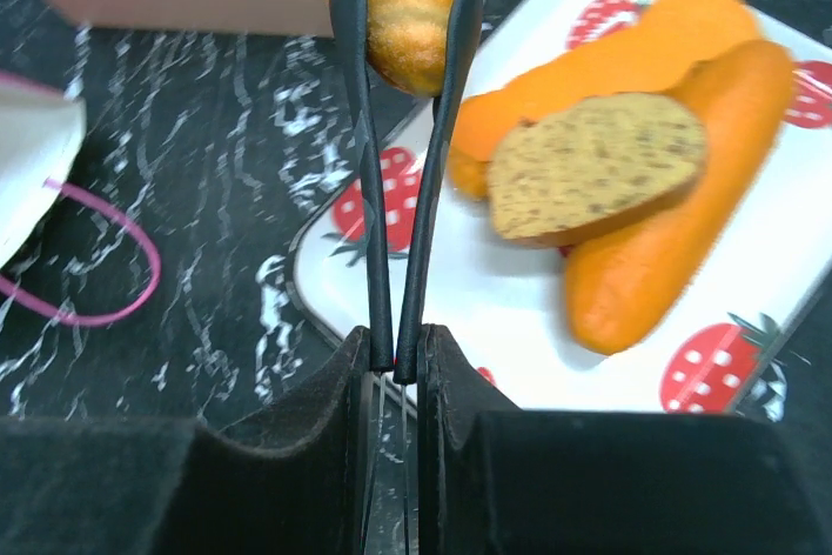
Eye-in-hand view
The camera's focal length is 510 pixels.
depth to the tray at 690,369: 29.3 cm
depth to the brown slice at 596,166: 26.5 cm
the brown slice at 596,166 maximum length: 11.2 cm
